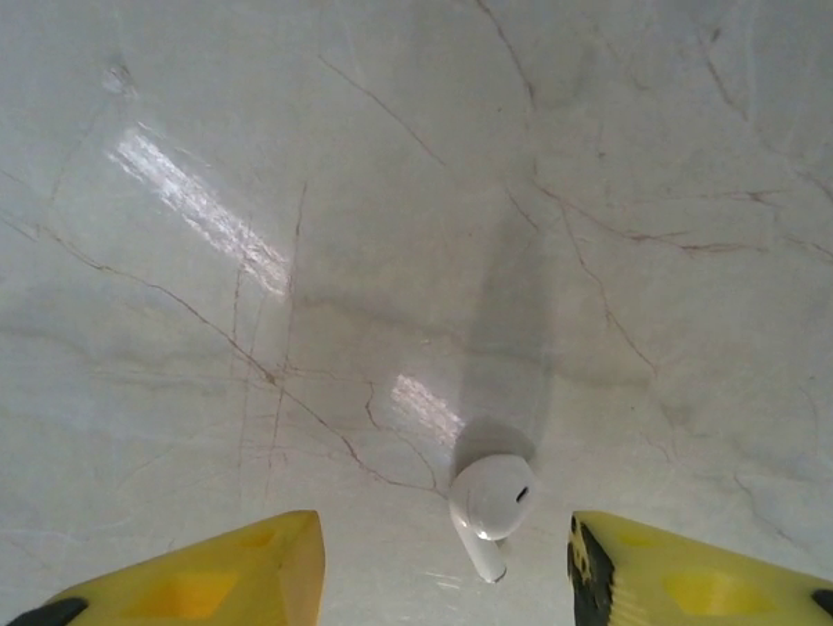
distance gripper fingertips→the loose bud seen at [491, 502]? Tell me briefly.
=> Approximately 2.1 cm.
